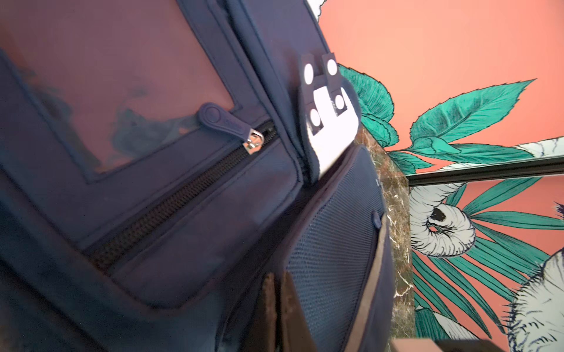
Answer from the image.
What's the range from the camera to point 498,67?
A. 561 mm B. 345 mm C. 913 mm D. 212 mm

B

What's the range from the camera to point 305,314?
A. 78 mm B. 117 mm

B

What's the range from the camera to point 448,252?
A. 334 mm B. 193 mm C. 578 mm

C

